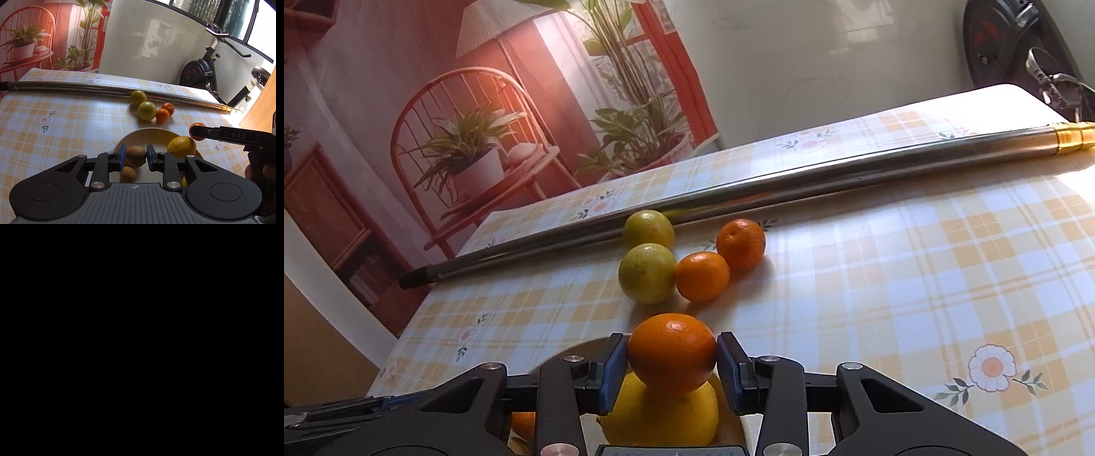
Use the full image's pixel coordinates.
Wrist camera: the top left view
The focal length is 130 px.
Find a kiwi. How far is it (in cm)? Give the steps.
Location: (136, 156)
Endpoints: (136, 145), (136, 167)
Size in the image = 167 - 145 = 22 px
True size ≈ 2.4 cm
Depth = focal length · true size / size in the image = 130 · 2.4 / 22 = 14.2 cm
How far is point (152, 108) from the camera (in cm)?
30.9
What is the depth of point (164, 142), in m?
0.277
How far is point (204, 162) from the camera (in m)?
0.082
